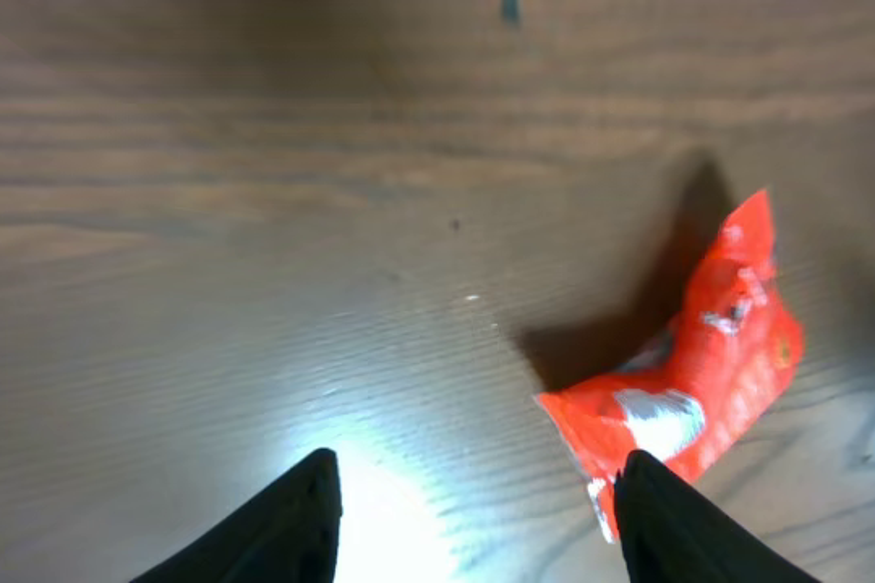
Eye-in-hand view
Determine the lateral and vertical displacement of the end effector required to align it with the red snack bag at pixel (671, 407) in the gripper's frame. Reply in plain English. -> You'd move 8.6 centimeters right and 7.4 centimeters down.
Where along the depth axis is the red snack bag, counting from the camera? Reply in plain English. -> I'd say 22.9 centimeters.
